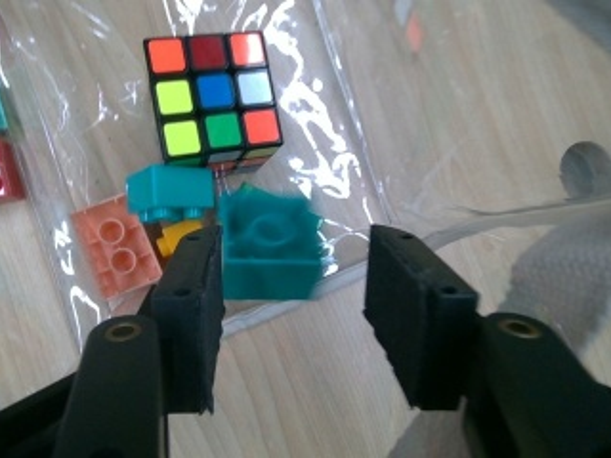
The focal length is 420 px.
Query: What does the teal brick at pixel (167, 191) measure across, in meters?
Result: 0.026
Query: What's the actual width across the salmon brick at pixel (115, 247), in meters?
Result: 0.030
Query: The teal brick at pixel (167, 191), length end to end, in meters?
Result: 0.042
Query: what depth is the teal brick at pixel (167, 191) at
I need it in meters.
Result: 0.189
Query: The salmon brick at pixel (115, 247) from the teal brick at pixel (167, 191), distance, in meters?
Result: 0.045
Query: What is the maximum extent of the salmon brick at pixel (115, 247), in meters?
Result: 0.047
